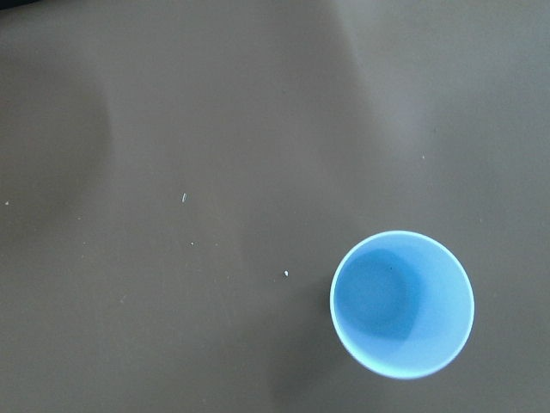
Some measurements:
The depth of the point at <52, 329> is 12.1 inches.
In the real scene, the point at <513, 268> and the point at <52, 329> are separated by 13.9 inches, point to point.
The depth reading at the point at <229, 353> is 11.7 inches.
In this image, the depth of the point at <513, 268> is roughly 11.7 inches.
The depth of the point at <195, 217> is 12.4 inches.
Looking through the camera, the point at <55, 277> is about 12.3 inches away.
